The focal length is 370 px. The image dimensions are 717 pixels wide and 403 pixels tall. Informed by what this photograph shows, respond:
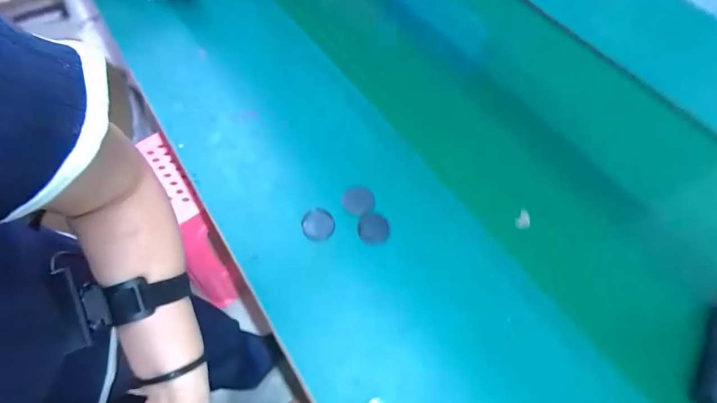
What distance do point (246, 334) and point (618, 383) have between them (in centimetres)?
94.5

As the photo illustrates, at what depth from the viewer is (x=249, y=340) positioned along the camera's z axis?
1129 millimetres

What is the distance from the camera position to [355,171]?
0.819 metres

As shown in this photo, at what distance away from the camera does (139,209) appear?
31.0cm

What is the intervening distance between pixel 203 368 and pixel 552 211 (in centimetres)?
74.2

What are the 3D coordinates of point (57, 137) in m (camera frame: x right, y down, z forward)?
(-0.163, -0.035, 0.199)

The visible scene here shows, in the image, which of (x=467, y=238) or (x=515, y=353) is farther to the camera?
(x=467, y=238)

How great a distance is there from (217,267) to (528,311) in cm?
85.5

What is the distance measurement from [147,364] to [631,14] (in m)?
1.438

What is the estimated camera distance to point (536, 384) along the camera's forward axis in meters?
0.594

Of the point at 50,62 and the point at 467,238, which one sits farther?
the point at 467,238

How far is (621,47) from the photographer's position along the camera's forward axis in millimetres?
1124

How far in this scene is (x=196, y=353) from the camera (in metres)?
0.340

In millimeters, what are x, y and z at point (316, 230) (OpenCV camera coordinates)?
(-65, 45, 568)

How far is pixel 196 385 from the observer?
1.075ft

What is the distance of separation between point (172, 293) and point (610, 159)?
86.0 cm

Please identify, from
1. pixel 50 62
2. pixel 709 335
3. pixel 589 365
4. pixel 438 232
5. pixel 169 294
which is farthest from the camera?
pixel 438 232

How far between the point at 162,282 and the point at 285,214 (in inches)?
21.58

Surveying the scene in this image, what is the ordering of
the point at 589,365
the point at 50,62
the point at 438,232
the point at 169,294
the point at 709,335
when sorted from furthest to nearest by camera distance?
the point at 438,232
the point at 589,365
the point at 709,335
the point at 169,294
the point at 50,62

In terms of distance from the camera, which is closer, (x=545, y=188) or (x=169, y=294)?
(x=169, y=294)

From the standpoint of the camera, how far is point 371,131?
0.803 m

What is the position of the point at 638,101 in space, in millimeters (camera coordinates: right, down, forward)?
(584, -208, 770)

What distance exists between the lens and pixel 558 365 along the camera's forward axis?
59.5cm
